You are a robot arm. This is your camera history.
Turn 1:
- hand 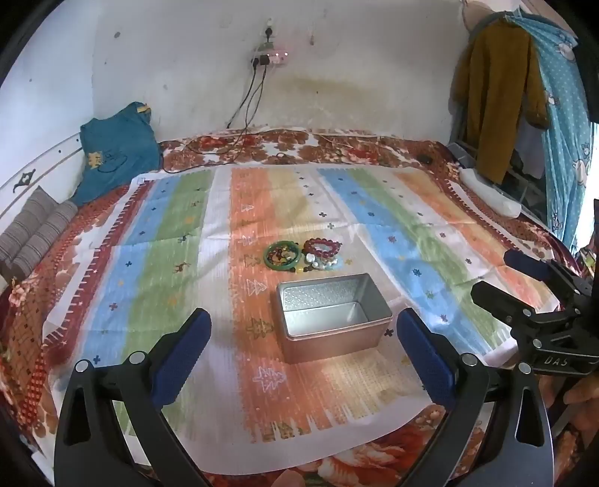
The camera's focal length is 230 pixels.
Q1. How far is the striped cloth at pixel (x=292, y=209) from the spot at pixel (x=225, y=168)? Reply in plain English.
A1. Going straight from the striped cloth at pixel (x=292, y=209) to the spot at pixel (x=225, y=168) covers 35.9 centimeters.

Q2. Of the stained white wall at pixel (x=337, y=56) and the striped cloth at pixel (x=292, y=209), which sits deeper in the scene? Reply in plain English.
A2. When the stained white wall at pixel (x=337, y=56) and the striped cloth at pixel (x=292, y=209) are compared by camera distance, the farther is the stained white wall.

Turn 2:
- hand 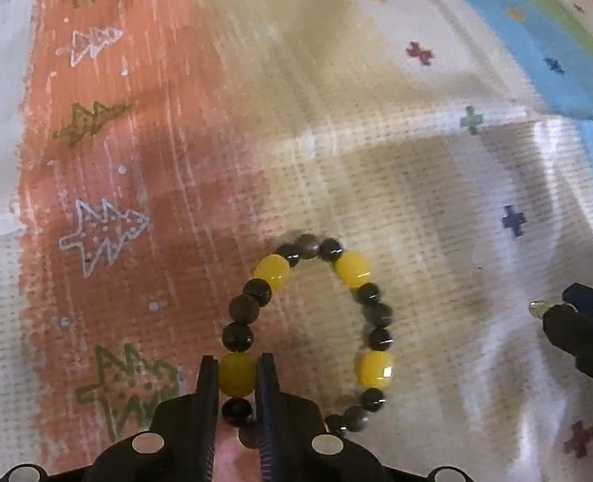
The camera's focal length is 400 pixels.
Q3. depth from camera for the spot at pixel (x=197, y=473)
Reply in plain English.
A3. The distance from the camera to the spot at pixel (x=197, y=473) comes out to 6.7 centimeters.

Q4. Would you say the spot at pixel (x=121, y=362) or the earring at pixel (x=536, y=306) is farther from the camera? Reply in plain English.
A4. Between the spot at pixel (x=121, y=362) and the earring at pixel (x=536, y=306), the more distant from the lens is the earring at pixel (x=536, y=306).

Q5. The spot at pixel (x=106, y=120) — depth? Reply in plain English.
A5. From where the picture was taken, the spot at pixel (x=106, y=120) is about 17.6 centimeters away.

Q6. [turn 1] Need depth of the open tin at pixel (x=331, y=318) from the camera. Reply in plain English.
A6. The open tin at pixel (x=331, y=318) has a depth from the camera of 33.9 centimeters.

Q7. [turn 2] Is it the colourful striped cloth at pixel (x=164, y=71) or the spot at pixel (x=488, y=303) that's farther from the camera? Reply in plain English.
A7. Given the colourful striped cloth at pixel (x=164, y=71) and the spot at pixel (x=488, y=303), the farther one from the lens is the colourful striped cloth at pixel (x=164, y=71).

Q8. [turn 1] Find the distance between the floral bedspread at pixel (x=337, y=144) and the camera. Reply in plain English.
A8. The distance from the camera to the floral bedspread at pixel (x=337, y=144) comes out to 99.8 centimeters.

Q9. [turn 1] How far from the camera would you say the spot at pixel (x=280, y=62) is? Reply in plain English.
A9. The distance from the camera to the spot at pixel (x=280, y=62) is 78.1 centimeters.

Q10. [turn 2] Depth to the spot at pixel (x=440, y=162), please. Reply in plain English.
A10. The estimated depth of the spot at pixel (x=440, y=162) from the camera is 18.5 centimeters.

